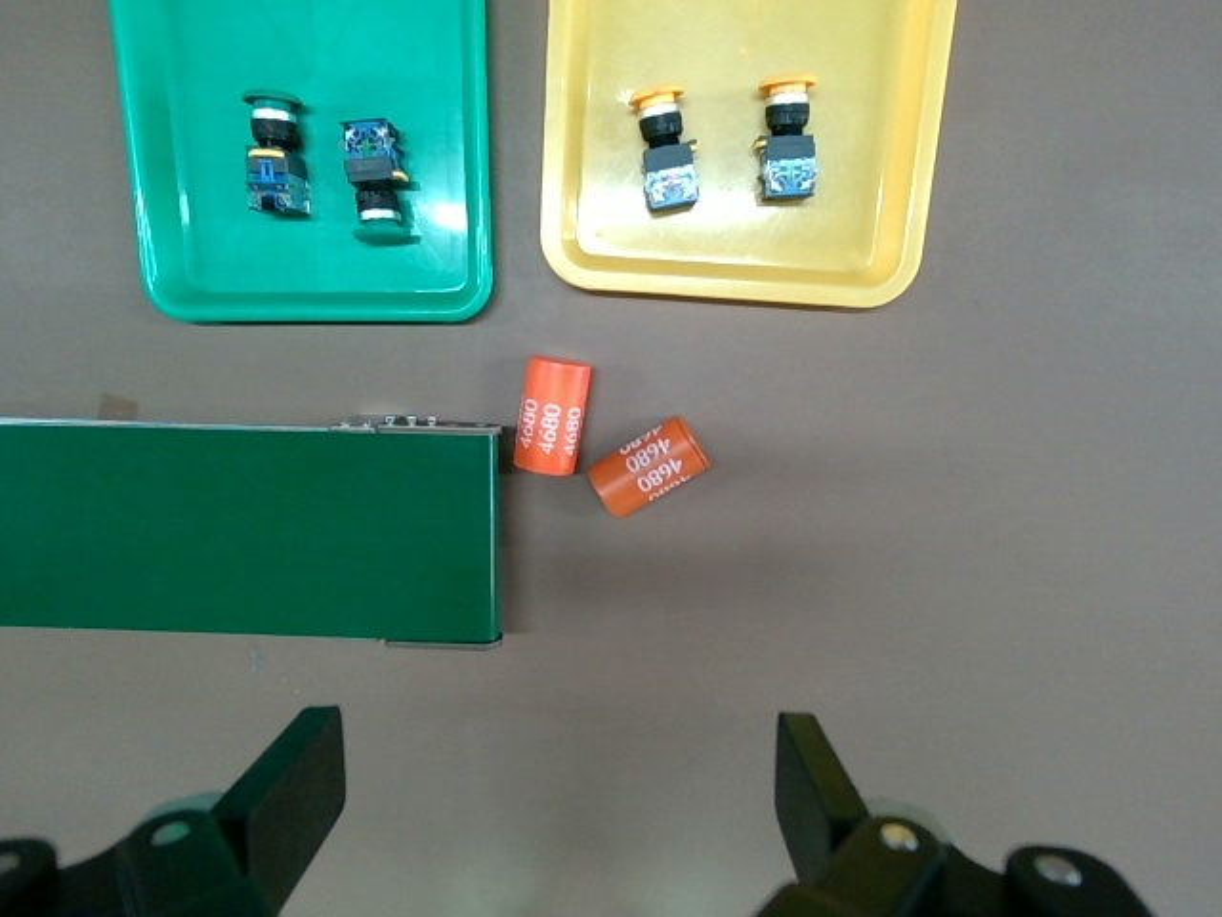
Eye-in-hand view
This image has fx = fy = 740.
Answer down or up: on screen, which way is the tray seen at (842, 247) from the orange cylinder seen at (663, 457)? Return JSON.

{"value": "up"}

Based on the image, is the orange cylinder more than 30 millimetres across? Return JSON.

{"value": true}

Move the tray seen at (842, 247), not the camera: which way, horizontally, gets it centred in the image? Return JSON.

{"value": "left"}

